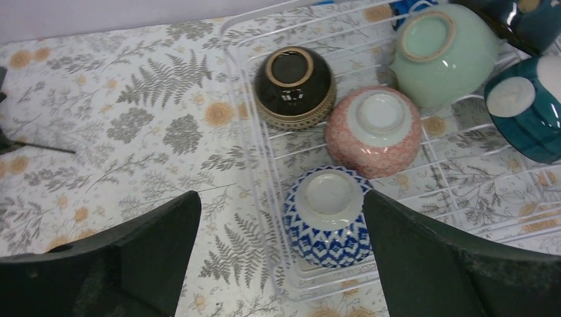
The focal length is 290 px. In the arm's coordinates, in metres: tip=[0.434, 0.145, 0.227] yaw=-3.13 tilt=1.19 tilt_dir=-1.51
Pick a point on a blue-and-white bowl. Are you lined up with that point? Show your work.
Blue-and-white bowl: pixel (327, 215)
Spot straight below the gripper: (301, 224)
Error right in the picture ≈ 0.025 m
Error up in the picture ≈ 0.007 m
Picture right, in the arm's axes = (cos(yaw), sin(yaw)) = (cos(-3.13), sin(-3.13)) = (-1.000, -0.012)
Picture up, in the arm's axes = (-sin(yaw), cos(yaw)) = (0.012, -1.000)
Move = error right * picture right + error up * picture up = 0.025 * (-1.000, -0.012) + 0.007 * (0.012, -1.000) = (-0.025, -0.007) m
New position = tip + move = (0.434, 0.145) + (-0.025, -0.007) = (0.409, 0.138) m
Length of the move = sqrt((-0.025)^2 + (-0.007)^2) = 0.026 m
Lined up (within 0.02 m)? 0.026 >= 0.02, so no
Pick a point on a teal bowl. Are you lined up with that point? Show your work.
Teal bowl: pixel (529, 109)
Spot straight below the gripper: (301, 224)
Error right in the picture ≈ 0.219 m
Error up in the picture ≈ 0.100 m
Picture right, in the arm's axes = (cos(yaw), sin(yaw)) = (cos(-3.13), sin(-3.13)) = (-1.000, -0.012)
Picture up, in the arm's axes = (-sin(yaw), cos(yaw)) = (0.012, -1.000)
Move = error right * picture right + error up * picture up = 0.219 * (-1.000, -0.012) + 0.100 * (0.012, -1.000) = (-0.218, -0.103) m
New position = tip + move = (0.434, 0.145) + (-0.218, -0.103) = (0.216, 0.042) m
Length of the move = sqrt((-0.218)^2 + (-0.103)^2) = 0.241 m
Lined up (within 0.02 m)? 0.241 >= 0.02, so no
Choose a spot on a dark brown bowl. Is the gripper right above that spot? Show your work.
Dark brown bowl: pixel (293, 85)
Spot straight below the gripper: (301, 224)
Error right in the picture ≈ -0.005 m
Error up in the picture ≈ 0.152 m
Picture right, in the arm's axes = (cos(yaw), sin(yaw)) = (cos(-3.13), sin(-3.13)) = (-1.000, -0.012)
Picture up, in the arm's axes = (-sin(yaw), cos(yaw)) = (0.012, -1.000)
Move = error right * picture right + error up * picture up = -0.005 * (-1.000, -0.012) + 0.152 * (0.012, -1.000) = (0.007, -0.152) m
New position = tip + move = (0.434, 0.145) + (0.007, -0.152) = (0.441, -0.007) m
Length of the move = sqrt(0.007^2 + (-0.152)^2) = 0.152 m
Lined up (within 0.02 m)? 0.152 >= 0.02, so no
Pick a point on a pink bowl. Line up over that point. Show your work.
Pink bowl: pixel (374, 129)
Spot straight below the gripper: (301, 224)
Error right in the picture ≈ 0.079 m
Error up in the picture ≈ 0.097 m
Picture right, in the arm's axes = (cos(yaw), sin(yaw)) = (cos(-3.13), sin(-3.13)) = (-1.000, -0.012)
Picture up, in the arm's axes = (-sin(yaw), cos(yaw)) = (0.012, -1.000)
Move = error right * picture right + error up * picture up = 0.079 * (-1.000, -0.012) + 0.097 * (0.012, -1.000) = (-0.078, -0.098) m
New position = tip + move = (0.434, 0.145) + (-0.078, -0.098) = (0.356, 0.047) m
Length of the move = sqrt((-0.078)^2 + (-0.098)^2) = 0.125 m
Lined up to begin with (within 0.02 m)? 0.125 >= 0.02, so no
